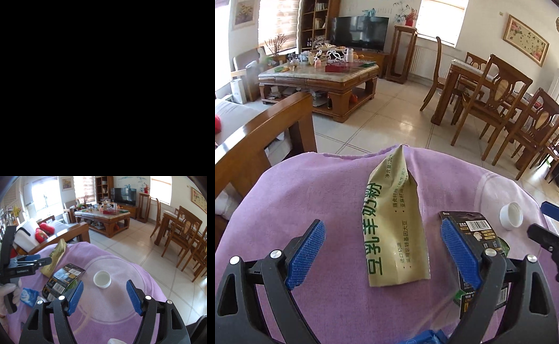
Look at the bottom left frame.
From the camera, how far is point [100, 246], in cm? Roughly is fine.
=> 144 cm.
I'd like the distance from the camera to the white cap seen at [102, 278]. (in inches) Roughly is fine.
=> I'd estimate 7 in.
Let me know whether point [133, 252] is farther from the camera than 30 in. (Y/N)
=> Y
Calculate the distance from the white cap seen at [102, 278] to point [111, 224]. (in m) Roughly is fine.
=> Looks like 1.44 m.
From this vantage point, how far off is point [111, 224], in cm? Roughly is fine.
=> 139 cm.
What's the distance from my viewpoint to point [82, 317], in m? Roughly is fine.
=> Roughly 0.12 m from the viewpoint.
